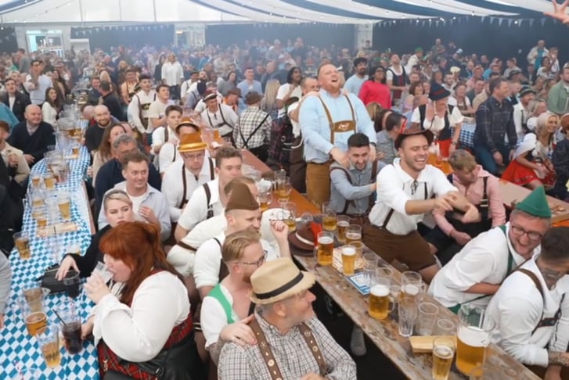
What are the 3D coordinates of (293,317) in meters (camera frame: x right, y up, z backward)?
(0.03, -0.47, -1.74)

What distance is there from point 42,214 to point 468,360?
2812mm

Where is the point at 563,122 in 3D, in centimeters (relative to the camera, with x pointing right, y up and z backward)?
(261, 63, -441)

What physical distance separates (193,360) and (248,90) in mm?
7572

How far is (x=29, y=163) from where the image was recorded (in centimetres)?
555

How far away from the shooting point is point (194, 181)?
12.1 feet

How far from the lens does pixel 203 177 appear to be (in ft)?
12.3

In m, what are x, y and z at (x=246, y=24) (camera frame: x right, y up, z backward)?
(-2.04, 8.81, -25.14)

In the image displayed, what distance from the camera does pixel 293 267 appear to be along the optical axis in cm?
177

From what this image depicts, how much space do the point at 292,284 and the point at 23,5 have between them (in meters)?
17.3

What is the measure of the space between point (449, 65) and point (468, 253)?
13.1m

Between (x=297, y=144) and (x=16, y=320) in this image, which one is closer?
(x=16, y=320)

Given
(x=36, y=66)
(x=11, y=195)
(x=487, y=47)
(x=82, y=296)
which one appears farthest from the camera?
(x=487, y=47)

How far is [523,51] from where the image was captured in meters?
15.4

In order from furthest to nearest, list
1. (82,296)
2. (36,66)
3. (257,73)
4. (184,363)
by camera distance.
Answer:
(257,73)
(36,66)
(82,296)
(184,363)

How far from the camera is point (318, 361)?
1.83 meters

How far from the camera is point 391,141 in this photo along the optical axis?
16.2 ft

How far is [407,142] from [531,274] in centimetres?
114

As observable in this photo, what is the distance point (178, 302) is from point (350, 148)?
6.79ft

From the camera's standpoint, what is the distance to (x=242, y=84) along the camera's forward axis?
30.4 ft

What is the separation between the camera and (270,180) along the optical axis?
414 centimetres

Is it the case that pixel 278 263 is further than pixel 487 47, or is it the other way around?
pixel 487 47

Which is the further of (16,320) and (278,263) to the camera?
(16,320)
